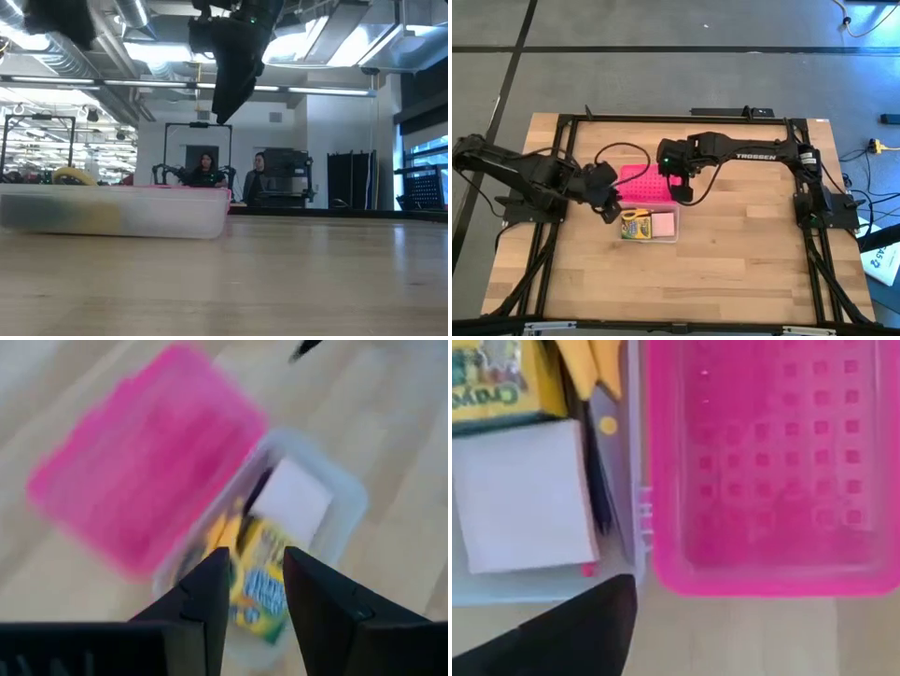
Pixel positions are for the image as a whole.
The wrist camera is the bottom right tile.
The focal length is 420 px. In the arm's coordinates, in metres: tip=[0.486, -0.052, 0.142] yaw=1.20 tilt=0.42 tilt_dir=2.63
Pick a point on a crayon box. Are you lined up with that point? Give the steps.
Crayon box: at (467, 355)
Going straight down, the gripper lands at: (742, 575)
Gap right in the picture ≈ -0.138 m
Gap up in the picture ≈ 0.109 m
Picture right, in the arm's axes = (cos(yaw), sin(yaw)) = (cos(1.20), sin(1.20)) = (0.362, 0.932)
Picture up, in the arm's axes = (-sin(yaw), cos(yaw)) = (-0.932, 0.362)
Move = gap right * picture right + gap up * picture up = -0.138 * (0.362, 0.932) + 0.109 * (-0.932, 0.362) = (-0.152, -0.089) m
Target = tip + move = (0.486, -0.052) + (-0.152, -0.089) = (0.334, -0.141) m
Distance to move = sqrt((-0.152)^2 + (-0.089)^2) = 0.176 m
Lined up (within 0.02 m)? 0.176 >= 0.02, so no
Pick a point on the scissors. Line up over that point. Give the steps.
Scissors: at (582, 343)
Going straight down, the gripper lands at: (742, 575)
Gap right in the picture ≈ -0.085 m
Gap up in the picture ≈ 0.120 m
Picture right, in the arm's axes = (cos(yaw), sin(yaw)) = (cos(1.20), sin(1.20)) = (0.362, 0.932)
Picture up, in the arm's axes = (-sin(yaw), cos(yaw)) = (-0.932, 0.362)
Move = gap right * picture right + gap up * picture up = -0.085 * (0.362, 0.932) + 0.120 * (-0.932, 0.362) = (-0.143, -0.036) m
Target = tip + move = (0.486, -0.052) + (-0.143, -0.036) = (0.343, -0.088) m
Distance to move = sqrt((-0.143)^2 + (-0.036)^2) = 0.147 m
Lined up before moving (within 0.02 m)? 0.147 >= 0.02, so no
